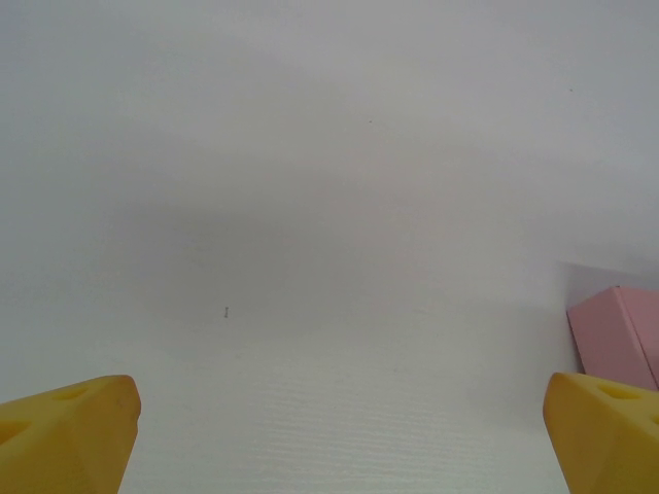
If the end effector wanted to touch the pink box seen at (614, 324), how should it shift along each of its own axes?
Right: 16.3cm, down: 7.0cm and forward: 12.2cm

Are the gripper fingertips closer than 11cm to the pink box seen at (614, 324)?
No

